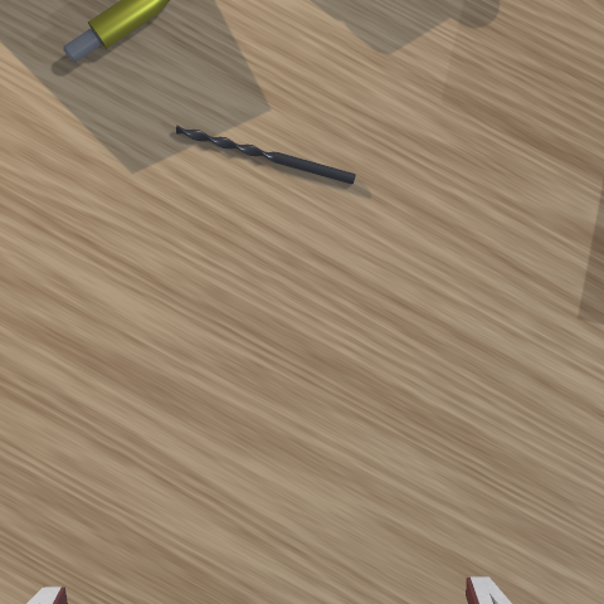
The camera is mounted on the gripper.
Prompt: Would moving the gripper 6 cm in its pointing direction leave it still before the drill bit seen at (x=273, y=156)? Reply YES or NO.
Response: YES.

Prompt: Quick one: fingertip distance to the plug seen at (x=113, y=25) (cm)?
Response: 16.8 cm.

Prompt: Which one are the fingertips closer to: the point at (x=594, y=96) or the point at (x=185, y=271)?
Response: The point at (x=185, y=271).

